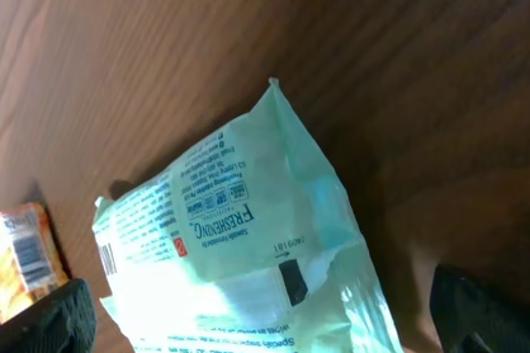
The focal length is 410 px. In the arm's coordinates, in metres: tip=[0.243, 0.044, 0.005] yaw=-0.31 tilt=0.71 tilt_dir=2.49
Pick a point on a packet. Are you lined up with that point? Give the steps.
Packet: pixel (240, 248)
Spot straight below the gripper: (270, 300)
Error right in the image ≈ -0.010 m
Error up in the image ≈ 0.011 m
Image right, in the arm's axes = (cos(yaw), sin(yaw)) = (cos(-0.31), sin(-0.31)) = (0.952, -0.305)
Image up, in the arm's axes = (-sin(yaw), cos(yaw)) = (0.305, 0.952)
Move = error right · image right + error up · image up = -0.010 · (0.952, -0.305) + 0.011 · (0.305, 0.952) = (-0.006, 0.014) m
Goal = tip + move = (0.243, 0.044) + (-0.006, 0.014) = (0.237, 0.058) m
Length of the move = √((-0.006)² + 0.014²) = 0.015 m
Lined up (within 0.02 m)? 0.015 < 0.02, so yes
